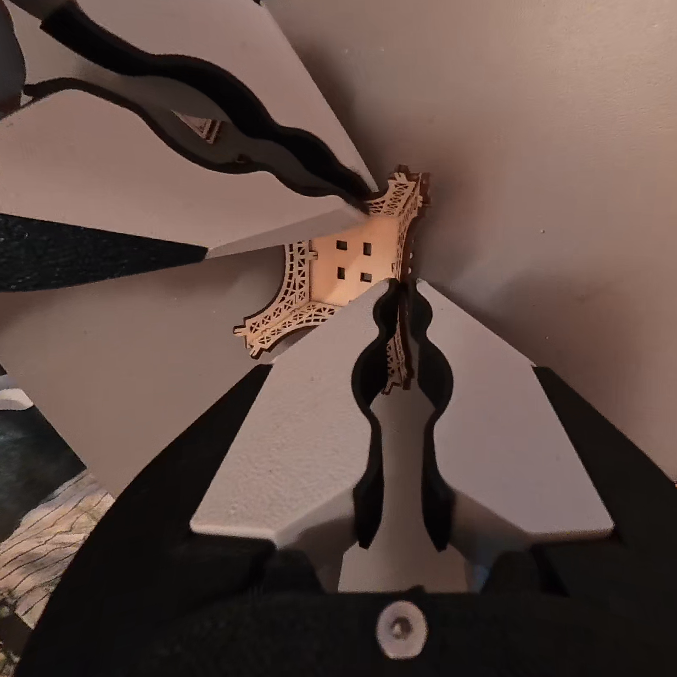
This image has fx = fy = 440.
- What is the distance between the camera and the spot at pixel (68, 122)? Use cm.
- 8.7 cm
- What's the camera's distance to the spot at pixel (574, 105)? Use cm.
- 11.8 cm
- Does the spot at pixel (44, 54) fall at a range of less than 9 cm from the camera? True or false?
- False
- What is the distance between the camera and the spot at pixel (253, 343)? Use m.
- 0.179 m
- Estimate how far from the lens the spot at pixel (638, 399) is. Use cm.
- 13.4 cm
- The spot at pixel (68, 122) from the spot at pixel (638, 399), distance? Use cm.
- 16.6 cm
